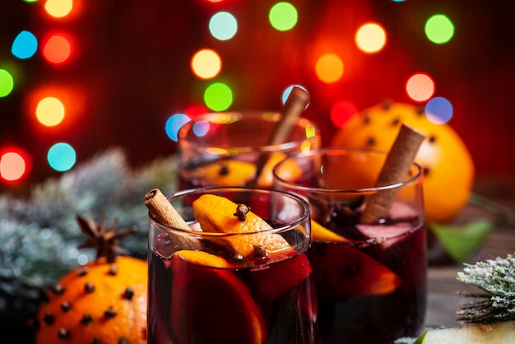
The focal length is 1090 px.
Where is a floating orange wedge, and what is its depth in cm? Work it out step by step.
Position in the image: (229, 223)
Opposite edges: (193, 202), (292, 249)
Span in the image = √((292 - 193)² + (249 - 202)²) = 110 px
Physical span ≈ 4.5 cm
Distance from the camera = focal length · physical span / span in the image = 1090 · 4.5 / 110 = 44.6 cm
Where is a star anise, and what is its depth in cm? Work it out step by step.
Position in the image: (103, 238)
Opposite edges: (79, 226), (127, 252)
Span in the image = √((127 - 79)² + (252 - 226)²) = 55 px
Physical span ≈ 2.7 cm
Distance from the camera = focal length · physical span / span in the image = 1090 · 2.7 / 55 = 53.5 cm
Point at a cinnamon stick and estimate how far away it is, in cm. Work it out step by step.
Position in the image: (392, 174)
Opposite edges: (369, 223), (413, 129)
Span in the image = √((413 - 369)² + (223 - 129)²) = 104 px
Physical span ≈ 4.9 cm
Distance from the camera = focal length · physical span / span in the image = 1090 · 4.9 / 104 = 51.4 cm
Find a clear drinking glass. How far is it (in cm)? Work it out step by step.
Position in the image: (237, 149)
Opposite edges: (179, 159), (319, 134)
Span in the image = √((319 - 179)² + (159 - 134)²) = 142 px
Physical span ≈ 7.7 cm
Distance from the camera = focal length · physical span / span in the image = 1090 · 7.7 / 142 = 59.1 cm
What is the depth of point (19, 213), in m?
0.640
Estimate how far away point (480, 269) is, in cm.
46.0
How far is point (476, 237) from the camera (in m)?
0.655
